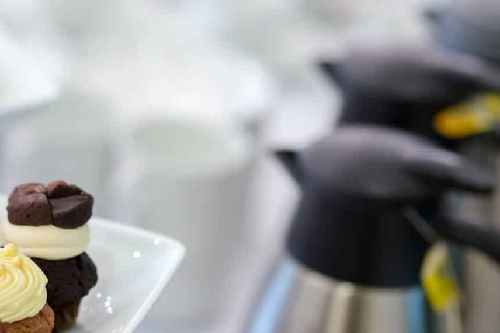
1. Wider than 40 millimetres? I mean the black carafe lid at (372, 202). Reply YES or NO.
YES.
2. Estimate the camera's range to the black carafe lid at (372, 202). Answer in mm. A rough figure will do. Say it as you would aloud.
Six hundred sixty-two millimetres.
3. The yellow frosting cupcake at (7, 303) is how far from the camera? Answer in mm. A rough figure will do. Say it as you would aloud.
Five hundred forty-nine millimetres.
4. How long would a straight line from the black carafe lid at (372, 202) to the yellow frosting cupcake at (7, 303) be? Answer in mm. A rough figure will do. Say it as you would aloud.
Two hundred eight millimetres.
